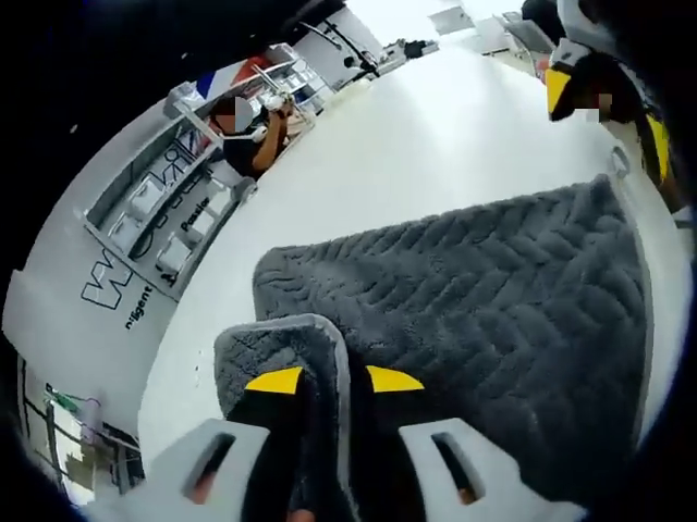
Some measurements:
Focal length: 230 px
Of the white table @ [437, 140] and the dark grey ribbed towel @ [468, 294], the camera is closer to the dark grey ribbed towel.
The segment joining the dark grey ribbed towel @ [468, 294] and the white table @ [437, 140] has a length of 24.8 centimetres.
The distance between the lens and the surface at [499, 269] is 10.9 centimetres.
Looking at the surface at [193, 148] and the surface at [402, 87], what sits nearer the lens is the surface at [402, 87].
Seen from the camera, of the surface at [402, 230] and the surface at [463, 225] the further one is the surface at [402, 230].
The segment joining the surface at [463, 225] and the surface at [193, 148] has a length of 373.8 centimetres.
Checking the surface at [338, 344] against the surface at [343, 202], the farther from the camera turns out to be the surface at [343, 202].
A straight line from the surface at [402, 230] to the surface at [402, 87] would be 75.5 centimetres long.
